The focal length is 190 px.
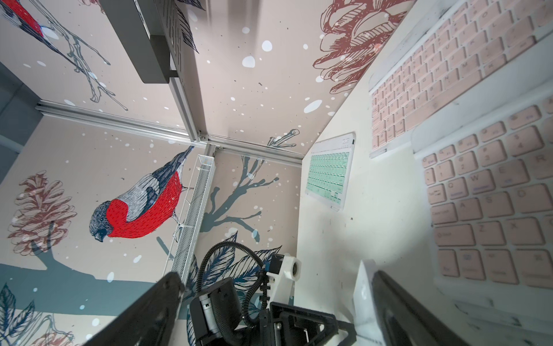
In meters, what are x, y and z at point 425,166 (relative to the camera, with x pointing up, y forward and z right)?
(0.004, 0.190, 0.147)

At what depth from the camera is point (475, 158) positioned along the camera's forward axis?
0.485 feet

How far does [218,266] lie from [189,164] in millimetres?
354

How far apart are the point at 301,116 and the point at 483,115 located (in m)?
0.47

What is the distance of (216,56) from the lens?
459 mm

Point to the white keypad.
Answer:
[364,287]

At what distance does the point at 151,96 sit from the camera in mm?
591

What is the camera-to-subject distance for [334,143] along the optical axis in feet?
1.53

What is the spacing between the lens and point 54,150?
65.5 centimetres

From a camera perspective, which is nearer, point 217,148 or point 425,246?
point 425,246

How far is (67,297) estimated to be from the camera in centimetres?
54.1

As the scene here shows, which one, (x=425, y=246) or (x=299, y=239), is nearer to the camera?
(x=425, y=246)

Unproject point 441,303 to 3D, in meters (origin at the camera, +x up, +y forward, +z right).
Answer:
(-0.115, 0.181, 0.155)

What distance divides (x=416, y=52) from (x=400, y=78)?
0.108 ft

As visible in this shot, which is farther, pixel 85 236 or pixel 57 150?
pixel 57 150

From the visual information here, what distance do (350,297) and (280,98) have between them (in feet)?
1.50

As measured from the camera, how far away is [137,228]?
24.65 inches

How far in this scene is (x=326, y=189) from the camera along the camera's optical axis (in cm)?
47.4
